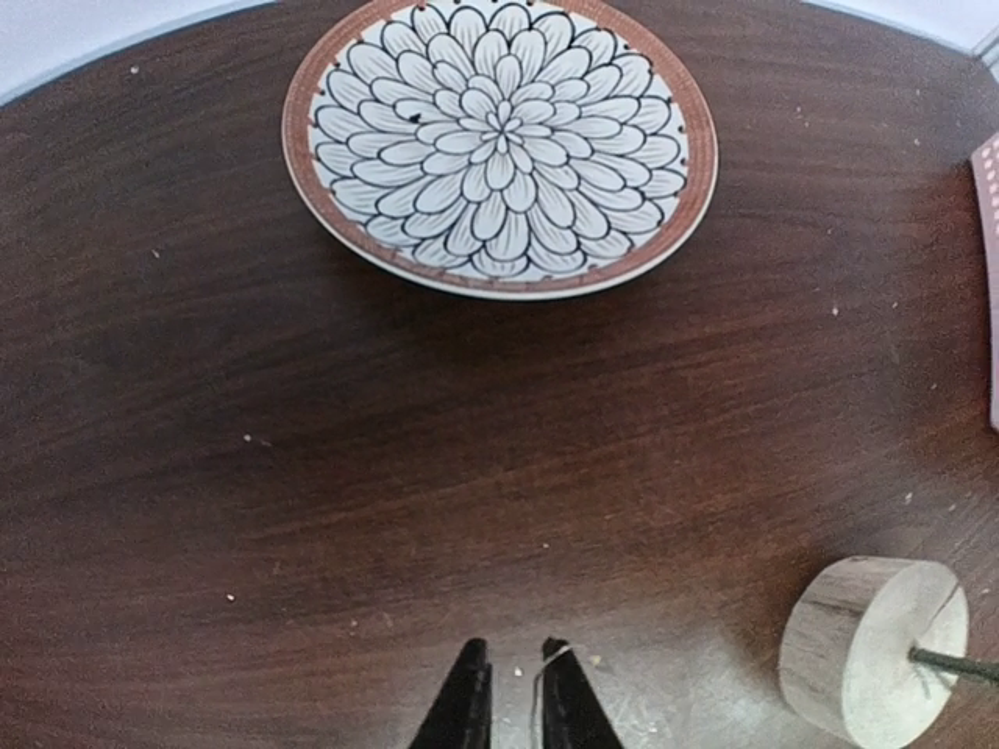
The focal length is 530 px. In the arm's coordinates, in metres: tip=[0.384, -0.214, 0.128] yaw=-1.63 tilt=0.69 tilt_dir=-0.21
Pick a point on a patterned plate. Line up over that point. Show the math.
Patterned plate: pixel (497, 149)
Spot straight below the gripper: (483, 589)
Error right in the picture ~ 0.001 m
Error up in the picture ~ 0.203 m
Picture right, in the arm's axes = (cos(yaw), sin(yaw)) = (cos(-1.63), sin(-1.63)) = (-0.059, -0.998)
Picture up, in the arm's axes = (-sin(yaw), cos(yaw)) = (0.998, -0.059)
Move = error right * picture right + error up * picture up = 0.001 * (-0.059, -0.998) + 0.203 * (0.998, -0.059) = (0.203, -0.013) m
Goal = tip + move = (0.384, -0.214) + (0.203, -0.013) = (0.587, -0.227) m
Distance to move = sqrt(0.203**2 + (-0.013)**2) = 0.203 m
Lined up already (within 0.02 m)? 0.203 >= 0.02, so no
